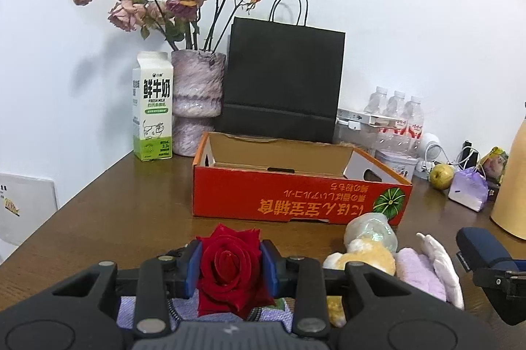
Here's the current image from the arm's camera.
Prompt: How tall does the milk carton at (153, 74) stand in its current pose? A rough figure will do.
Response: 22 cm

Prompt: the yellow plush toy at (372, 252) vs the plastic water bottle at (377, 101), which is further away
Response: The plastic water bottle

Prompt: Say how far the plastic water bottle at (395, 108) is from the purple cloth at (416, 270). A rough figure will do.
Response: 59 cm

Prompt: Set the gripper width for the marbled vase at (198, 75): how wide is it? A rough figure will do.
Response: 11 cm

